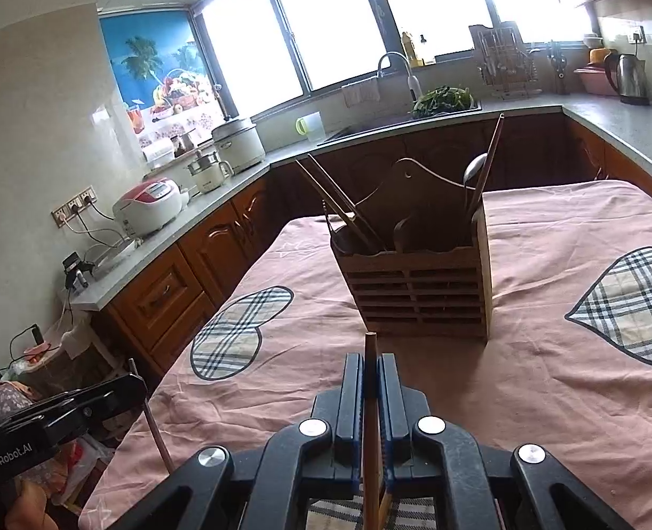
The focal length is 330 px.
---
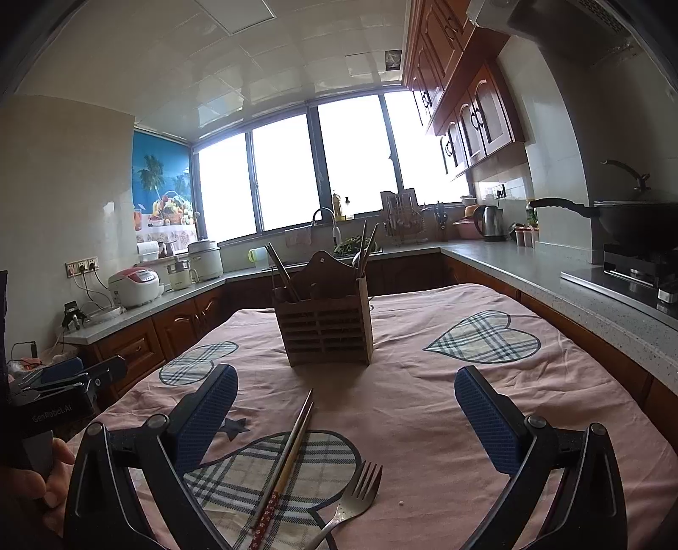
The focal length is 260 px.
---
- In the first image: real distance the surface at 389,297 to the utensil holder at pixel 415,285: 3.5 centimetres
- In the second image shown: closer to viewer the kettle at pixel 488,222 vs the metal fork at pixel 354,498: the metal fork
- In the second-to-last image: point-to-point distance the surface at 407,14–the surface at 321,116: 88.0 centimetres
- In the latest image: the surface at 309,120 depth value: 204.5 centimetres
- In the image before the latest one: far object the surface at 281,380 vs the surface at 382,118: the surface at 382,118
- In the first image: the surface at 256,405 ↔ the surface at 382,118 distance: 175.8 centimetres
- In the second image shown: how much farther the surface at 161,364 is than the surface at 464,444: 82.2 centimetres
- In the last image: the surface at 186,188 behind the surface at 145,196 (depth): 55.4 centimetres
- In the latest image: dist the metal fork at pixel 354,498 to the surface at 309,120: 259.1 centimetres
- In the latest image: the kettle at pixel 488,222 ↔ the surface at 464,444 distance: 151.6 centimetres
